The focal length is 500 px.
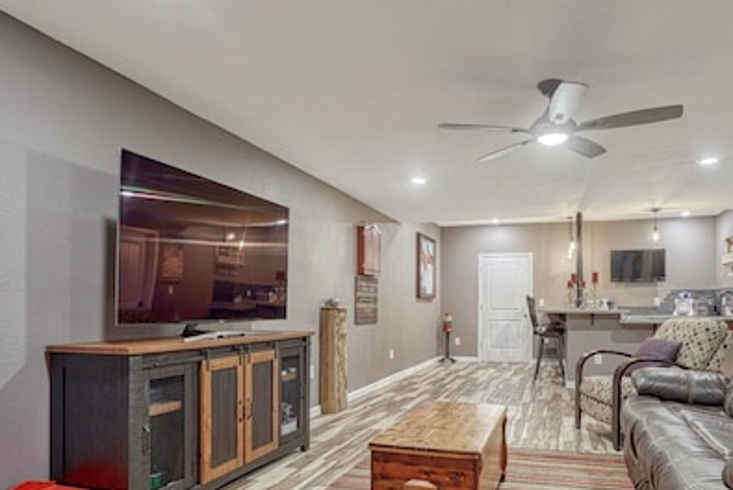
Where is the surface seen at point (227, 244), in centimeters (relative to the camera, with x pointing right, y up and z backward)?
(-83, -1, -323)

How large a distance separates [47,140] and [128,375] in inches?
46.5

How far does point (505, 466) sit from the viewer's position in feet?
9.90

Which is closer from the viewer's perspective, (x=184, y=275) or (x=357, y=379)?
(x=184, y=275)

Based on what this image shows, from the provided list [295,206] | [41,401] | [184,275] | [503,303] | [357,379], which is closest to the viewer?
[41,401]

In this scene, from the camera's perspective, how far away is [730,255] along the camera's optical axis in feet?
21.8

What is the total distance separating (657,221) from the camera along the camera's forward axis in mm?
7798

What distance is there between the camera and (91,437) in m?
2.35

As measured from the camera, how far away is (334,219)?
5.44m

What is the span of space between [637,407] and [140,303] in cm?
280

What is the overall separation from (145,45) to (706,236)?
817 cm

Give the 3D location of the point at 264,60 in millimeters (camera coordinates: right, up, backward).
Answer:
(-493, 916, -2761)

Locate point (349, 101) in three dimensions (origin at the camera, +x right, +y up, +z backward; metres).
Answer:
(-0.08, 0.86, -3.23)

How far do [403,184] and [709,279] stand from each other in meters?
5.65

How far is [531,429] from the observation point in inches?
161

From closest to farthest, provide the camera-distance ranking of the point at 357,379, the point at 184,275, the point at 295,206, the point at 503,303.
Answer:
1. the point at 184,275
2. the point at 295,206
3. the point at 357,379
4. the point at 503,303

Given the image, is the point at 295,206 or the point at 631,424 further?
the point at 295,206

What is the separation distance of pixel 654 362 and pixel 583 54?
2.29 meters

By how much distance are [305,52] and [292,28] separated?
0.69ft

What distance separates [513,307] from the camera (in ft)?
28.5

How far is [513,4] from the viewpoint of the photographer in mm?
2161

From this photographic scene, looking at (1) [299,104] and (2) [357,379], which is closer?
(1) [299,104]

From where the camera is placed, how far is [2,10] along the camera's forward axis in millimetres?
2460
